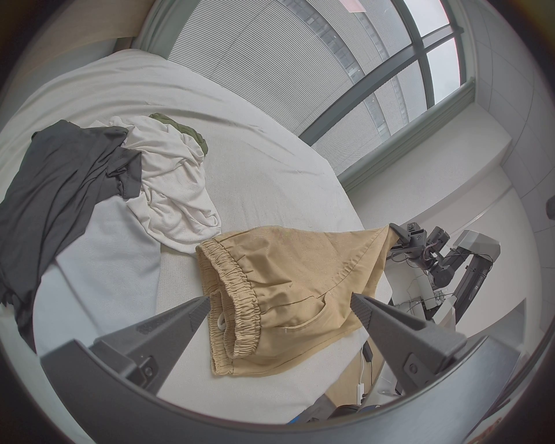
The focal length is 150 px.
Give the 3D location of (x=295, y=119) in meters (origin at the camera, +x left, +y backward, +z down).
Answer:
(-0.174, -1.248, -0.961)

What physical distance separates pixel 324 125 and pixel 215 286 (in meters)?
1.536

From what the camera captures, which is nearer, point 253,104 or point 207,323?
point 207,323

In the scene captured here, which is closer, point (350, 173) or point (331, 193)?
point (331, 193)

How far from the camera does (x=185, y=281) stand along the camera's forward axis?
18.8 cm

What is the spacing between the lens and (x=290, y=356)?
21.2 cm

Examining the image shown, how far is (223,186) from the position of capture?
331mm

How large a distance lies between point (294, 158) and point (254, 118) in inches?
12.44

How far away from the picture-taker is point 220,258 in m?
0.186

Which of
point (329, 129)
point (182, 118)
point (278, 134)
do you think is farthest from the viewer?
point (329, 129)

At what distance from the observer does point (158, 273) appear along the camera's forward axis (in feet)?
0.540

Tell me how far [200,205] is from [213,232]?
0.053 m

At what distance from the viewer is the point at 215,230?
10.00 inches

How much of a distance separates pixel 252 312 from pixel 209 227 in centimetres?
16.3

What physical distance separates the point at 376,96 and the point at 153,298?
192.5 cm

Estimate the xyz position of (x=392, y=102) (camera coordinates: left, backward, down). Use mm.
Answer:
(-1214, -1055, -1245)

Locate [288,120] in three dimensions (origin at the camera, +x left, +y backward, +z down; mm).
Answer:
(-110, -1243, -941)

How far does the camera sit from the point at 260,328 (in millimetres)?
143

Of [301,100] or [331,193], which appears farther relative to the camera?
[301,100]

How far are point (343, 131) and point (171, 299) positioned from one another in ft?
5.877

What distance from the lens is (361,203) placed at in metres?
1.963

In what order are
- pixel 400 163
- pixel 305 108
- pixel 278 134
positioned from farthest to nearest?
1. pixel 400 163
2. pixel 305 108
3. pixel 278 134

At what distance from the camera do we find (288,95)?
1.027 metres
